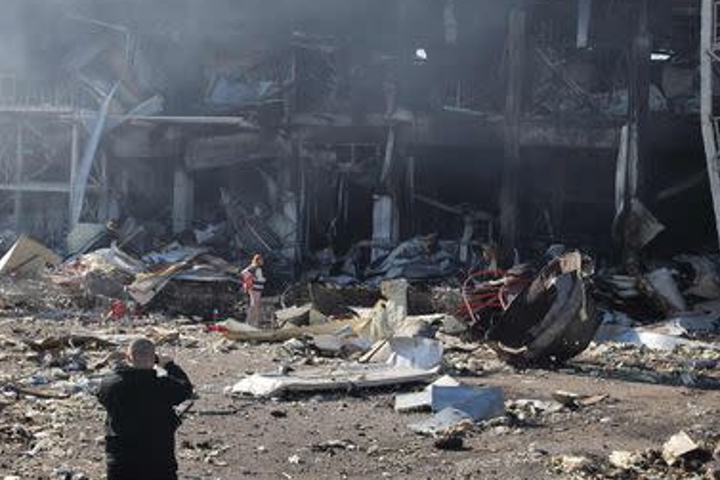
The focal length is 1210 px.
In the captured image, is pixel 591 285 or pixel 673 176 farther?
pixel 673 176

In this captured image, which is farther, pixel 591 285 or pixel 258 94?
pixel 258 94

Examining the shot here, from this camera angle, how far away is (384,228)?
26126mm

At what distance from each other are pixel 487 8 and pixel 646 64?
3870 mm

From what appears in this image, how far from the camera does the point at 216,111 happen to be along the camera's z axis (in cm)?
2867

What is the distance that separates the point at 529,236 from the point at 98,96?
37.2ft

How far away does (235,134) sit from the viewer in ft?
92.3

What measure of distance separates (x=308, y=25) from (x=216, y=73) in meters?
2.77

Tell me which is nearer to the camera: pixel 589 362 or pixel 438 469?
pixel 438 469

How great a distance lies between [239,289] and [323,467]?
12.7 meters

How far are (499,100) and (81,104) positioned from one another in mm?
10633

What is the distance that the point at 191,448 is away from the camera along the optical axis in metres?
10.2

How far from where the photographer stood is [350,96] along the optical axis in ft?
88.4

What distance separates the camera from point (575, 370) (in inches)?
594

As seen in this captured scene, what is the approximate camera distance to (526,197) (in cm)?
2606

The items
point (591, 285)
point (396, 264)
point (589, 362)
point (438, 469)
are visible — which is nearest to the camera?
point (438, 469)

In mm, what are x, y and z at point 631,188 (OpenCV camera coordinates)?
(5330, -1014, 23512)

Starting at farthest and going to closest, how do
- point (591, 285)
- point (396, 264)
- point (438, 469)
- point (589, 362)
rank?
point (396, 264) > point (591, 285) > point (589, 362) > point (438, 469)

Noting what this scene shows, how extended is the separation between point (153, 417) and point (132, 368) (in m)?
0.28

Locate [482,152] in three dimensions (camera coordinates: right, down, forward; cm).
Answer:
(277, -199, 2735)

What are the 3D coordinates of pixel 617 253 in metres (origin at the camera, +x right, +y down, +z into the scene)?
(5.08, 0.27, 23.59)

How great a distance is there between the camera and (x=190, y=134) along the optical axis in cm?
2858

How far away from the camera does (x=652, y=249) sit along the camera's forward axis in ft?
81.7
